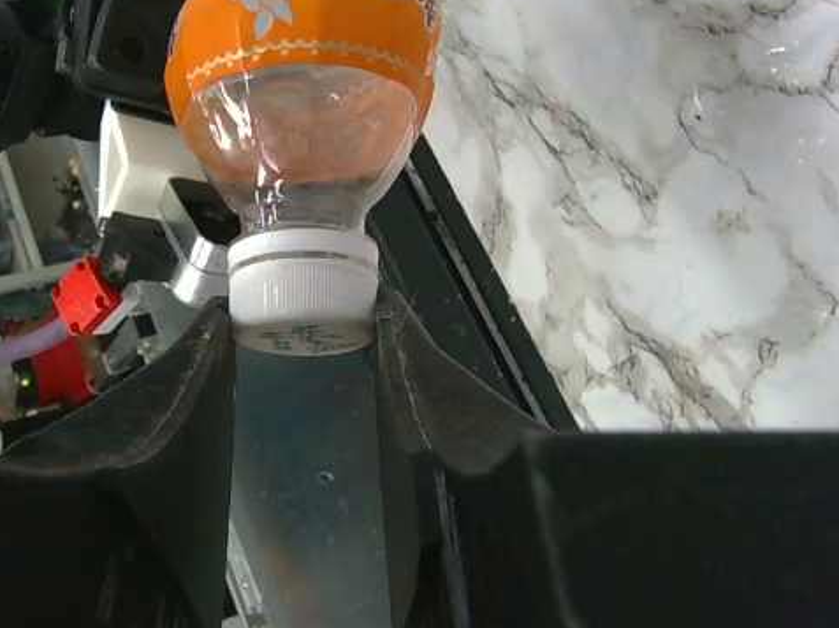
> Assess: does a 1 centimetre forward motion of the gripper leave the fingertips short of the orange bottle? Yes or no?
Yes.
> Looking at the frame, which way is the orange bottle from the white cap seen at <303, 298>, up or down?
Up.
